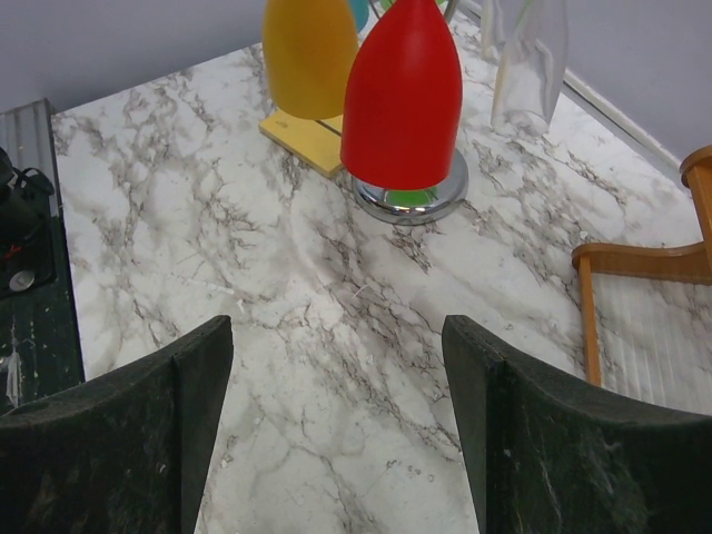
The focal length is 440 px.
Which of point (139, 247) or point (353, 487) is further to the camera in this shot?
point (139, 247)

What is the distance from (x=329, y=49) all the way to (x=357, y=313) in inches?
10.08

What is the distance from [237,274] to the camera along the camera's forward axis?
0.508 meters

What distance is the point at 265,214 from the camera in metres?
0.553

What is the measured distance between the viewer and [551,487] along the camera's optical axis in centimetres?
7.1

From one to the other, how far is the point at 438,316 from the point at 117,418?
1.324 feet

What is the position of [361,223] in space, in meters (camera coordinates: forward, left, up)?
(0.532, -0.004, 0.056)

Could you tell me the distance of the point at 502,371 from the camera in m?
0.095

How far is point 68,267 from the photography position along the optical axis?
1.761 ft

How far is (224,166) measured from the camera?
1.985 ft

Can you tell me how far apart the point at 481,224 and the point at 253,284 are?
274 millimetres

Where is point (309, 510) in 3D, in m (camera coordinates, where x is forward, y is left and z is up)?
(0.373, 0.041, -0.207)

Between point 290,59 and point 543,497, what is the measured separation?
1.122 feet

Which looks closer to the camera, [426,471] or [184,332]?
[426,471]

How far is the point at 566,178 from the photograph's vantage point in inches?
21.39

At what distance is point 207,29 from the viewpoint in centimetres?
74.5

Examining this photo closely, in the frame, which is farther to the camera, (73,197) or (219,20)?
(219,20)
